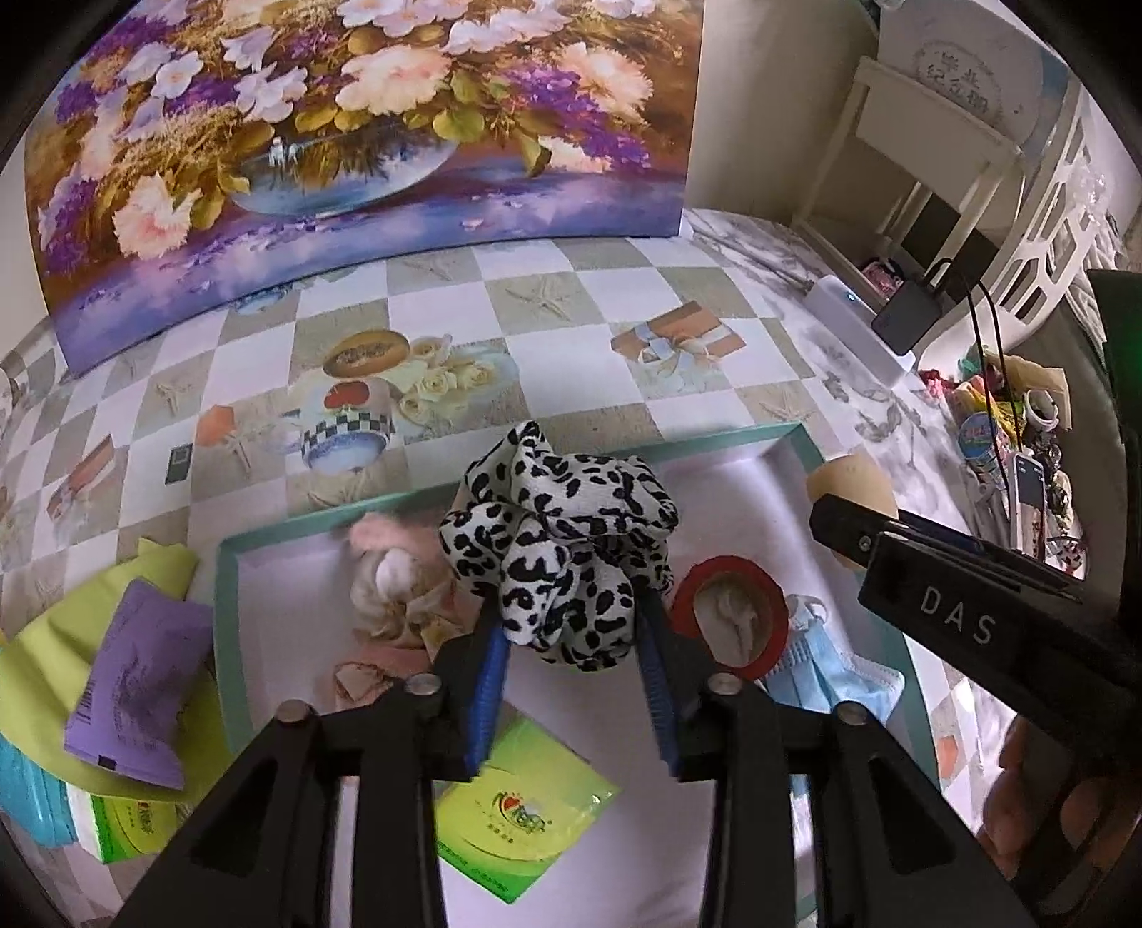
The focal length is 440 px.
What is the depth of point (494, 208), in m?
0.279
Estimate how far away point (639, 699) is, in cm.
16.5
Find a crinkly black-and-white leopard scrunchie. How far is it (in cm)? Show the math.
Location: (561, 536)
Opposite edges: (514, 642), (601, 457)
Apparent size = sqrt((601 - 514)^2 + (642 - 457)^2) = 204 px
Real size: about 5.3 cm
Depth = focal length * real size / apparent size = 440 * 5.3 / 204 = 11.4 cm
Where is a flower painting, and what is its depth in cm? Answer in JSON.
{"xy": [446, 127], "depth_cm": 22.0}
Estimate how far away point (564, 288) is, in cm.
28.0
